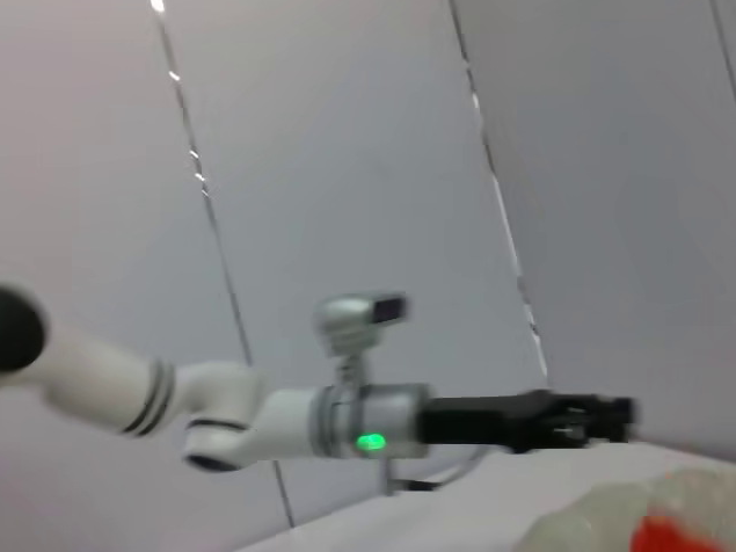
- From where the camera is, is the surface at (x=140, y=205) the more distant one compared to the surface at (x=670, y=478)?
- Yes.
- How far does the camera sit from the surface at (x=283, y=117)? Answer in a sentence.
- Relative to the camera, the surface at (x=283, y=117) sits at a depth of 917 millimeters.
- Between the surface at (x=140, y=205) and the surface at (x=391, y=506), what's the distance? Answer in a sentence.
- From the surface at (x=140, y=205) to the surface at (x=391, y=506) it is 479 millimeters.
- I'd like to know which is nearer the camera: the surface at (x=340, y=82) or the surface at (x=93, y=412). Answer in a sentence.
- Out of the surface at (x=340, y=82) and the surface at (x=93, y=412), closest to the camera is the surface at (x=93, y=412).
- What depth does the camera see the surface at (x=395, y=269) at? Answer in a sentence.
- The distance from the camera to the surface at (x=395, y=269) is 959 millimeters.
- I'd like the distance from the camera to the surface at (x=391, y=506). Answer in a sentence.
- The estimated depth of the surface at (x=391, y=506) from the camera is 872 millimeters.
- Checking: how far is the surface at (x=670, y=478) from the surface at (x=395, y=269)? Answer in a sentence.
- The distance of the surface at (x=670, y=478) from the surface at (x=395, y=269) is about 466 millimeters.
